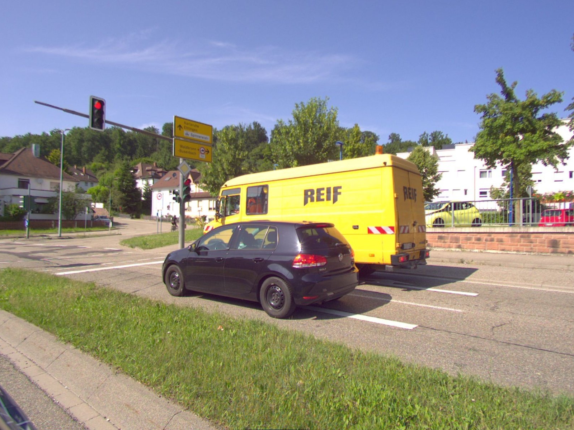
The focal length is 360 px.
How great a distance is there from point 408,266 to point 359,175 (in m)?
2.07

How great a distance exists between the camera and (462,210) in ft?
55.5

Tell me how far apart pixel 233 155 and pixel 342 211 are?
23.2 meters

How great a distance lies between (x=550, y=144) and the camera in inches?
509

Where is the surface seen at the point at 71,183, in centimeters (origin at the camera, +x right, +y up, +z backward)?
(-3391, 482, -5547)

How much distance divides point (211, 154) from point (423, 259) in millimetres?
13254

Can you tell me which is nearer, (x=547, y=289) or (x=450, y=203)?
(x=547, y=289)

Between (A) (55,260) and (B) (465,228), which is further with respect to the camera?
(B) (465,228)

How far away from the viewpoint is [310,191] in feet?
27.5

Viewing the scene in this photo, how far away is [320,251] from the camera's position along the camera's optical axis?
5110 mm

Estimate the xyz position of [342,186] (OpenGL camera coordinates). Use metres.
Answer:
(1.20, 0.60, -7.79)

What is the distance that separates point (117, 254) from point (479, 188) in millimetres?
50471

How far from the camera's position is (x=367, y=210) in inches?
292

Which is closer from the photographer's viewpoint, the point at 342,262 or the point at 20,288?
the point at 342,262

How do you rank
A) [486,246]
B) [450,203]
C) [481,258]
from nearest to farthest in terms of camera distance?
[481,258] < [486,246] < [450,203]

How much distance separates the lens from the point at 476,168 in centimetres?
5224

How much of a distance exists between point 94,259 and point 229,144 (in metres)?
18.3

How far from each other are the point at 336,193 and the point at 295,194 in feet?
3.50

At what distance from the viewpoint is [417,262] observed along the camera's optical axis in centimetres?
810

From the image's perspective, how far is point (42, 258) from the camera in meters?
15.0

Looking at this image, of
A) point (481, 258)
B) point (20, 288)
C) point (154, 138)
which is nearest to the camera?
point (20, 288)

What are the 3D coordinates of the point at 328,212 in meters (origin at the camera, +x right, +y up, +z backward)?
(0.91, 0.06, -8.00)

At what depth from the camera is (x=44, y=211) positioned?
45.7m
